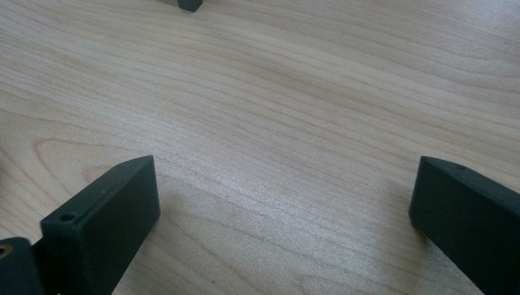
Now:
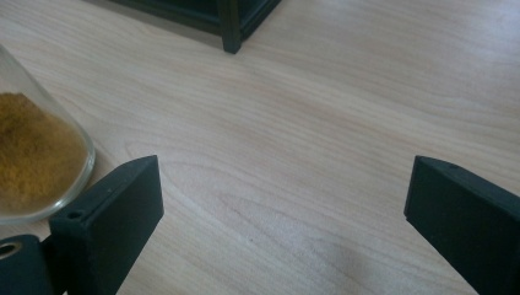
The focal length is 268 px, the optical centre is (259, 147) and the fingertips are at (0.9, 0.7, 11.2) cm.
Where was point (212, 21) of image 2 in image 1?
out of view
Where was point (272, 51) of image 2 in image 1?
[245, 5]
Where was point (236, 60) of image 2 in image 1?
[195, 20]
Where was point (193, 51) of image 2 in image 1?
[138, 9]
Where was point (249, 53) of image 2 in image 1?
[214, 10]
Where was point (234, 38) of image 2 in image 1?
out of view
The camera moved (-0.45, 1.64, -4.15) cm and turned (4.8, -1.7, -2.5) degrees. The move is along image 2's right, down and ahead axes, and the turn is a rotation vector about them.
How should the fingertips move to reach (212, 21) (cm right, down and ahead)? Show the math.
In image 1: out of view, so can't triangulate
Estimated depth ≈ 13.5 cm
Right of the camera = (x − centre x) × depth / focal length = (212 − 259) × 13.5 / 268 = -2.4 cm
Down from the camera = (y − centre y) × depth / focal length = (21 − 147) × 13.5 / 268 = -6.3 cm
Offset = (right, down, depth) − fingertips = (-2.4, -6.3, 13.5) − (0.9, 0.7, 11.2) = (-3.3, -7.0, 2.3) cm
Would the fingertips close on that exact spot? no
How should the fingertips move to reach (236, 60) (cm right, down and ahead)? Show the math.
In image 1: (195, 20)
Lens distortion: small
Without the rotation = (195, 20) rotated by (-4.8, 1.7, 2.5) degrees = (210, 45)
Shift in x = 210 − 236 = -26 px
Pixels from centre = 210 − 259 = -49 px
Depth = (focal length × move right − pixels from centre × move ahead) / shift = (268 × (-0.45) − (-49) × (-4.15)) / (-26) = (-120.6 − 203.35) / (-26) = -323.95 / (-26) = 12.5 cm
Right of the camera = (x − centre x) × depth / focal length = (236 − 259) × 12.5 / 268 = -1.1 cm
Down from the camera = (y − centre y) × depth / focal length = (60 − 147) × 12.5 / 268 = -4.1 cm
Offset = (right, down, depth) − fingertips = (-1.1, -4.1, 12.5) − (0.9, 0.7, 11.2) = (-2.0, -4.8, 1.3) cm
Would the fingertips close on that exact spot? no
